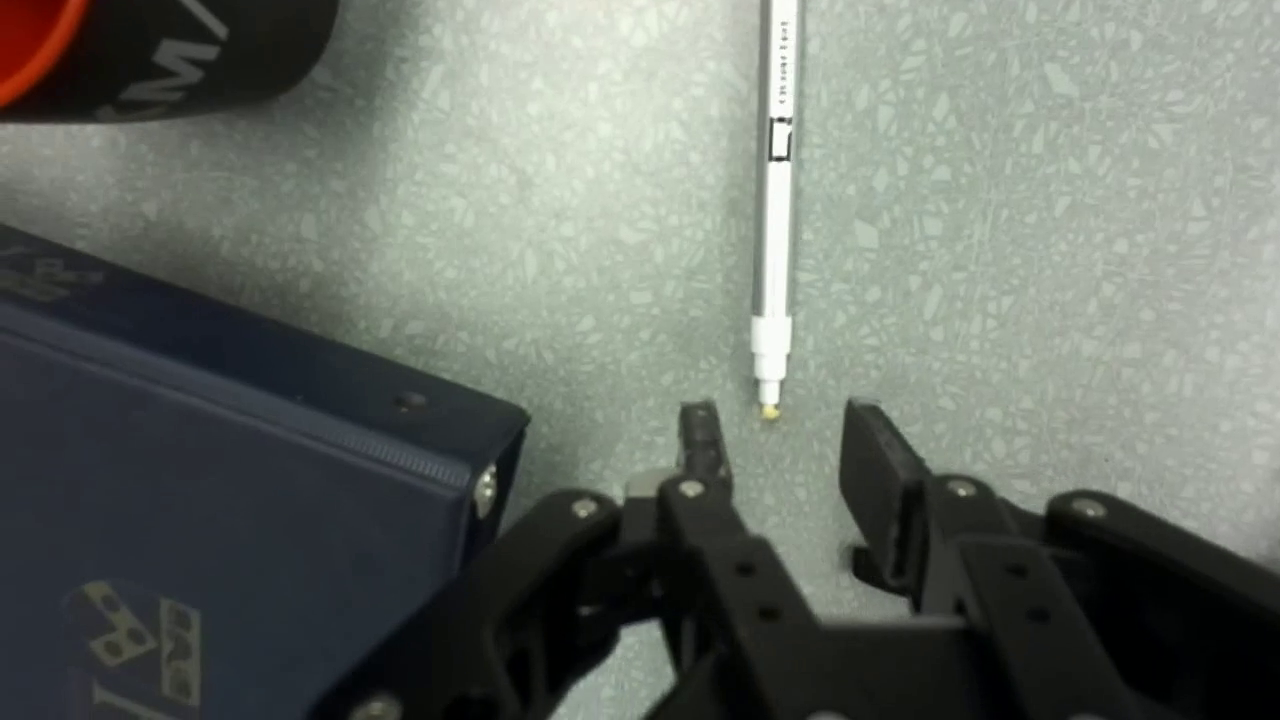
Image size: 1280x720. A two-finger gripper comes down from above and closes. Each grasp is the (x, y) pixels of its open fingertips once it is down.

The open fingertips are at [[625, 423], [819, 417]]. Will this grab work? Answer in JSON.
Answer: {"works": false, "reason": "off_balance"}

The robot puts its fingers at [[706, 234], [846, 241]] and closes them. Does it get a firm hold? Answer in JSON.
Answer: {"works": true}

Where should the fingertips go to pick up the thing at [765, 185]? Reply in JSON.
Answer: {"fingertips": [[715, 239], [836, 238]]}

